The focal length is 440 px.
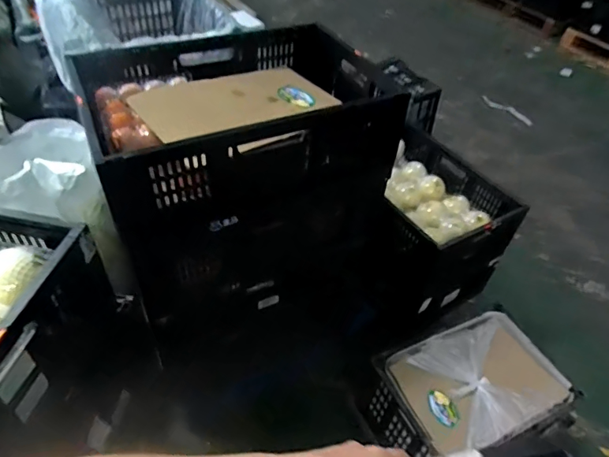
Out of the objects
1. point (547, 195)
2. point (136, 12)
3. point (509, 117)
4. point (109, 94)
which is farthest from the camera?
point (509, 117)

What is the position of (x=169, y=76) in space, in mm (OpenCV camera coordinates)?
(-310, -349, 1015)

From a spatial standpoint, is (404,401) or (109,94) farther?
(404,401)

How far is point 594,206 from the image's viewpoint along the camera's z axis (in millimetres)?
2042

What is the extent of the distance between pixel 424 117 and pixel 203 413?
4.719 ft

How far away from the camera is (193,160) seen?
0.774 meters

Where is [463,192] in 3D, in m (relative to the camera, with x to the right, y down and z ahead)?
(0.526, -0.119, 1.467)

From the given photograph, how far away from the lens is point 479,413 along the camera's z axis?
3.684ft

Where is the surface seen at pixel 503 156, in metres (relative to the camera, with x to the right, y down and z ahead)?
(0.982, -0.356, 2.186)

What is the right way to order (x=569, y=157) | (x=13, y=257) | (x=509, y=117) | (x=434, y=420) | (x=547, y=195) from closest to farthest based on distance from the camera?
(x=13, y=257) < (x=434, y=420) < (x=547, y=195) < (x=569, y=157) < (x=509, y=117)

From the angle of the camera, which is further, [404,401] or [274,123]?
[404,401]

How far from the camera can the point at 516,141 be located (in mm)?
2476

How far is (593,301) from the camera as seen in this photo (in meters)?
1.643

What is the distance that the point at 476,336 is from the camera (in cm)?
125.5

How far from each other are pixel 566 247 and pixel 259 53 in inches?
59.91

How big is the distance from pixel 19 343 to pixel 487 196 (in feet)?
4.197

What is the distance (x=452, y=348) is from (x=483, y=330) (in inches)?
5.08

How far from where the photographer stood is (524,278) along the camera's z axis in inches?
66.27

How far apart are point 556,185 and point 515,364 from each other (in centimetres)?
126.4

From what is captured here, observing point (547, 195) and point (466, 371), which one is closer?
point (466, 371)

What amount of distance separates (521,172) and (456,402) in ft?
4.609

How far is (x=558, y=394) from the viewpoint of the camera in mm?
1141

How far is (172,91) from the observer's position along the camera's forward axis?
0.983 m
